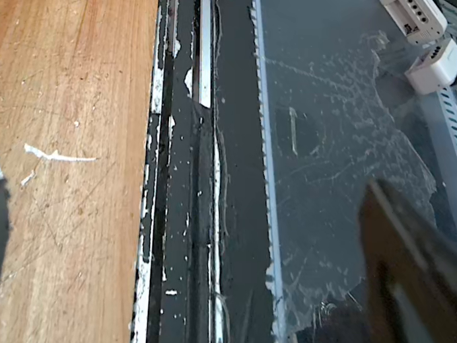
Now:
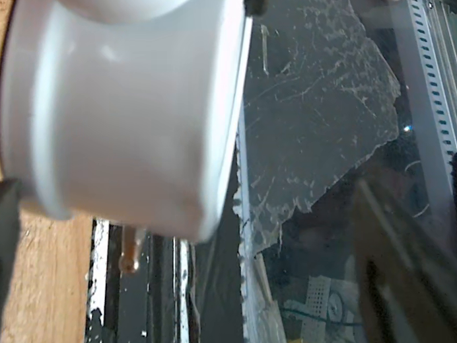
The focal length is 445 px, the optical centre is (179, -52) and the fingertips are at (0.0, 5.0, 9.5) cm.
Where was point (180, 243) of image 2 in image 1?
[215, 309]
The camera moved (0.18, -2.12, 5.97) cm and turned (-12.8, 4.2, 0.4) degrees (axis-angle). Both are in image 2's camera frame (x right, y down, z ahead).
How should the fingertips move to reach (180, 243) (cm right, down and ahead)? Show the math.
Match in image 1: (215, 309)
Lens distortion: small
Without the rotation = (215, 309) rotated by (12.8, -4.2, -0.4) degrees = (181, 167)
Parallax in y = 167 - 243 = -76 px
Pixels from centre = 167 - (-52) = 219 px
Depth = (focal length · move down - pixels from centre · move ahead) / parallax = (445 · (-2.12) - 219 · 5.97) / (-76) = (-943.4 - 1307.43) / (-76) = -2250.83 / (-76) = 29.6 cm
Right of the camera ≈ 0.1 cm
Down from the camera ≈ 18.4 cm
Offset = (right, down, depth) - fingertips = (0.1, 18.4, 29.6) - (0.0, 5.0, 9.5) = (0.1, 13.4, 20.1) cm
Between the fingers? no
